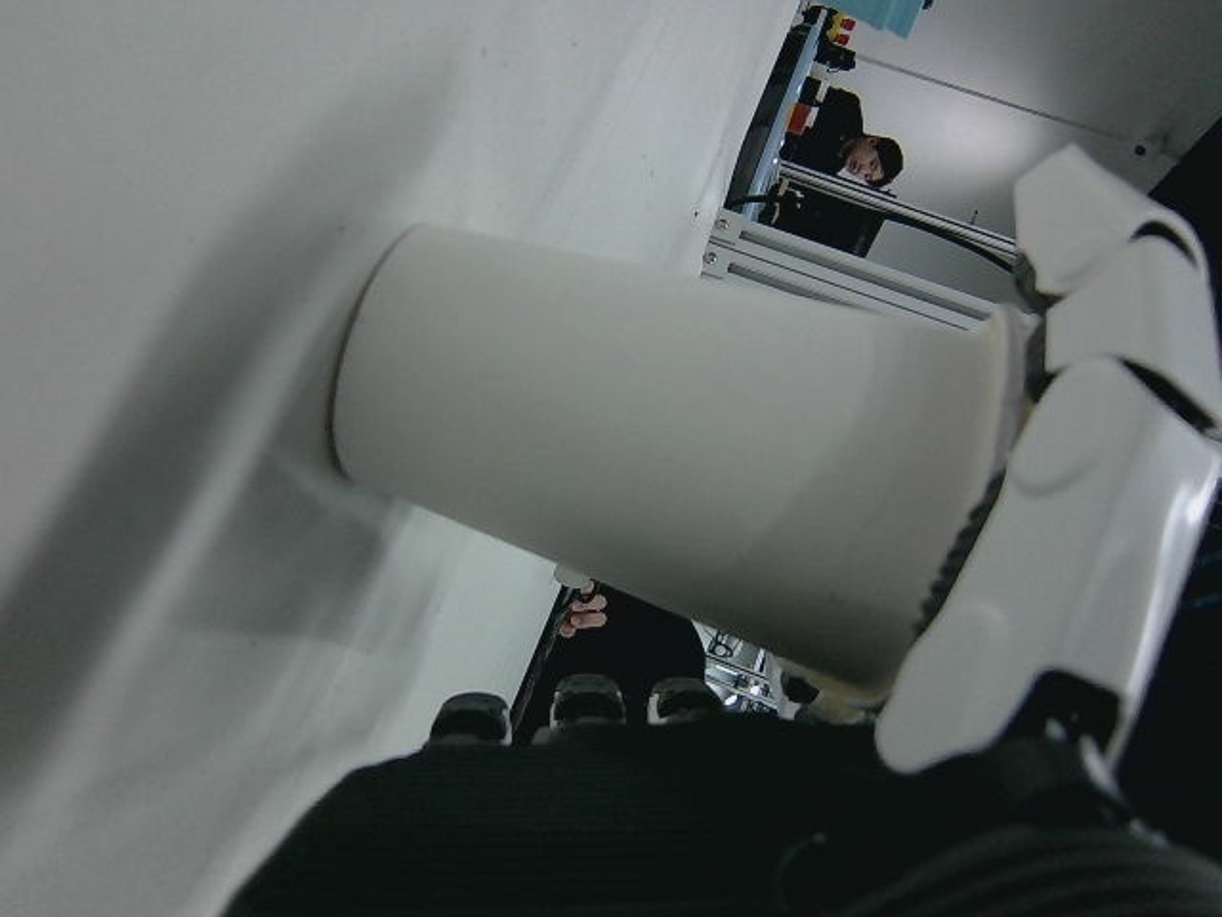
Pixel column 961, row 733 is 9.7 cm above the table.
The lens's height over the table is 6.8 cm.
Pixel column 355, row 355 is 0.0 cm above the table.
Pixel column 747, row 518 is 7.6 cm above the table.
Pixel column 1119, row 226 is 10.1 cm above the table.
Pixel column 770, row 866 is 8.7 cm above the table.
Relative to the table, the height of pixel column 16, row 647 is 0.0 cm.
